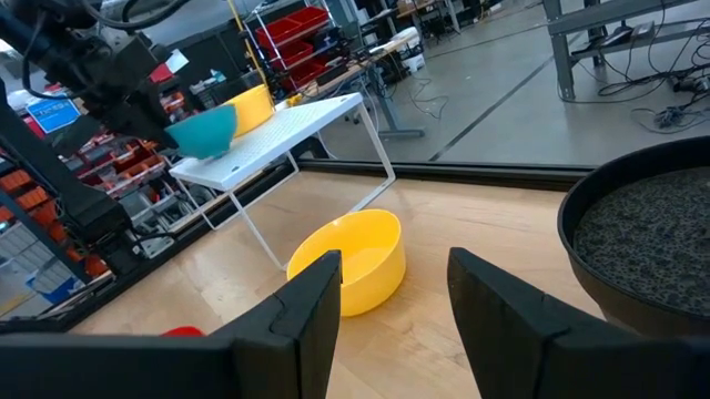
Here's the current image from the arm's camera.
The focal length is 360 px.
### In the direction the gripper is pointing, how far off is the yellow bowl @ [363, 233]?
25.8 cm

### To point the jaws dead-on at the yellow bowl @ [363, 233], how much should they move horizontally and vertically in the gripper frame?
left 0.4 cm; down 11.3 cm

